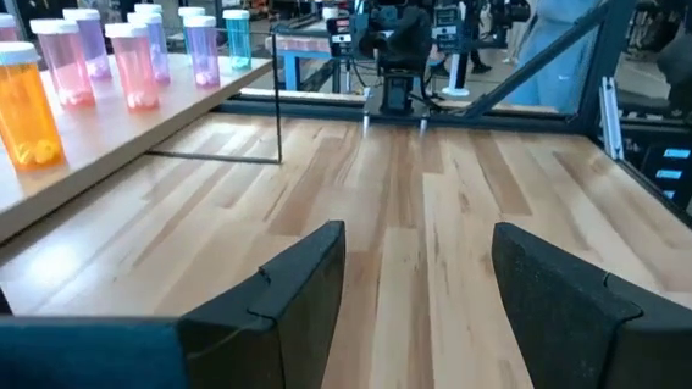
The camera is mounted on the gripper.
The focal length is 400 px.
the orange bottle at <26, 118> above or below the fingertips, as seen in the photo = above
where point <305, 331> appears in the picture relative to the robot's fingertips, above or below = below
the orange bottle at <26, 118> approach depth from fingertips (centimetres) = 10.3
